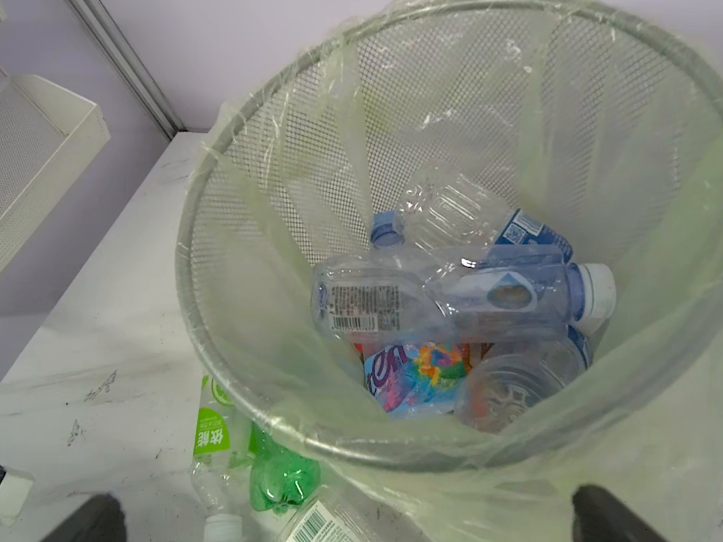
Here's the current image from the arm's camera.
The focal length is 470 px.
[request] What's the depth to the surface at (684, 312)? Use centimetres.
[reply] 15 centimetres
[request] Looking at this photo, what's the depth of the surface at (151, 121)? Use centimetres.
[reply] 81 centimetres
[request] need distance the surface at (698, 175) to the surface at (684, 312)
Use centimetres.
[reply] 8 centimetres
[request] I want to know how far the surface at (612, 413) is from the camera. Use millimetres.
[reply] 148 millimetres
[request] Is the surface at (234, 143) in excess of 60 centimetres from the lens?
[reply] no
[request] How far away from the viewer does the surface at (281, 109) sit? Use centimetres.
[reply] 30 centimetres
